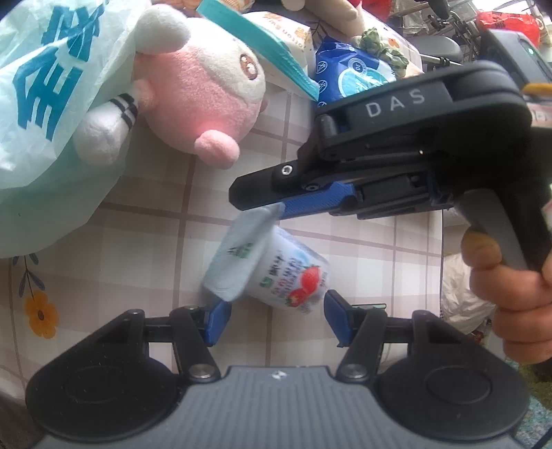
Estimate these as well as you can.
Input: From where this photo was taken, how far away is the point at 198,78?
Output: 10.2 centimeters
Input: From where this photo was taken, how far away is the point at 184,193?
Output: 17.3 centimeters
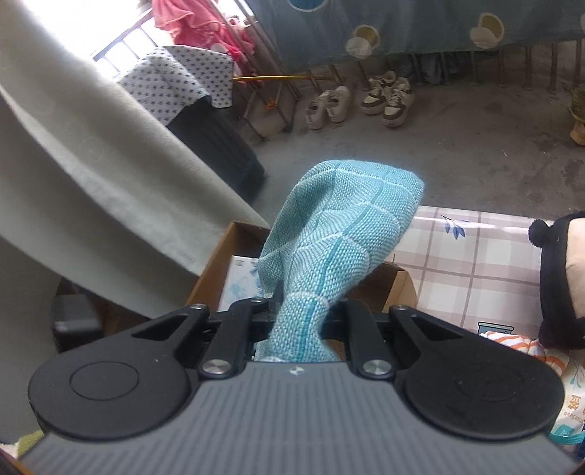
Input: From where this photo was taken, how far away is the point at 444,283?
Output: 33.0 centimeters
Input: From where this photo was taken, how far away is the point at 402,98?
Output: 102.3 centimeters
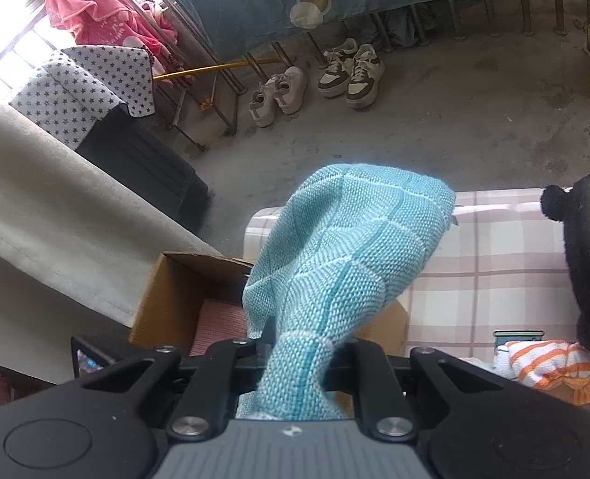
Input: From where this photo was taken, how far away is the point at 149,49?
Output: 136.4 centimeters
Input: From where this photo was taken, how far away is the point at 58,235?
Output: 61.7 centimeters
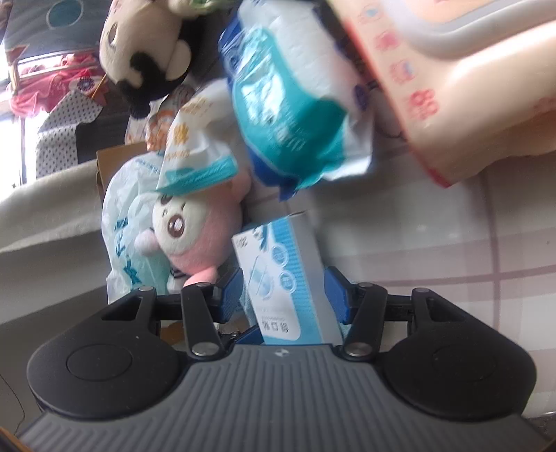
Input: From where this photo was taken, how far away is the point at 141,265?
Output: 23.9 centimeters
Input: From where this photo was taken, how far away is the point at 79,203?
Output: 82.0 centimeters
